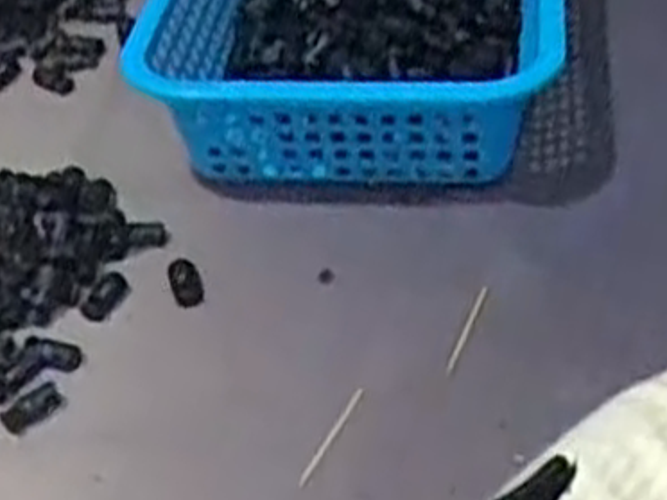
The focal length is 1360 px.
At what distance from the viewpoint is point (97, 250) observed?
2.204ft

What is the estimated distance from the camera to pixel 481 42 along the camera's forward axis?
74.7cm

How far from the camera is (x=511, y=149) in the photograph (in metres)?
0.685

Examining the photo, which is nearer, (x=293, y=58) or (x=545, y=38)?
(x=545, y=38)

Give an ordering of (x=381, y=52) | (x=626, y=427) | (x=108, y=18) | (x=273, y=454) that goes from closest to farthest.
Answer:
(x=626, y=427)
(x=273, y=454)
(x=381, y=52)
(x=108, y=18)

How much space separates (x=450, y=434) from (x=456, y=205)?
159 mm

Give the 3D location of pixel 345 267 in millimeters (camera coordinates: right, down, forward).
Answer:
(6, 9, 677)

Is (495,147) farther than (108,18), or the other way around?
(108,18)

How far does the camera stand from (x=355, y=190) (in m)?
0.708

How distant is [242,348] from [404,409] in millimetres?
85

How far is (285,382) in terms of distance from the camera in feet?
1.999

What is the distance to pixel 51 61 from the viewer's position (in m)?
0.828

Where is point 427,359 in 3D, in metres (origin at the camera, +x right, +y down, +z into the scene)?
(0.043, 0.050, 0.626)

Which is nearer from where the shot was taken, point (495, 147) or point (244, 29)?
point (495, 147)

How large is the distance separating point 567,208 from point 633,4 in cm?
34.6

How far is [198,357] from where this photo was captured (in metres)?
0.632

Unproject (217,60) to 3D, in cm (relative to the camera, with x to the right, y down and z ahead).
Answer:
(-6.8, -11.1, 79.3)

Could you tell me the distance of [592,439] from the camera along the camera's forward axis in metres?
0.281

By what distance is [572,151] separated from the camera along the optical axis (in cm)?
72.1

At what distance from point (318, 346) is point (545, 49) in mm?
189

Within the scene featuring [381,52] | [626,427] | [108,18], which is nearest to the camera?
[626,427]

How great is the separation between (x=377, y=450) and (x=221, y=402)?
7.5cm

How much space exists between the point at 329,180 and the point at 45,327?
0.166 m
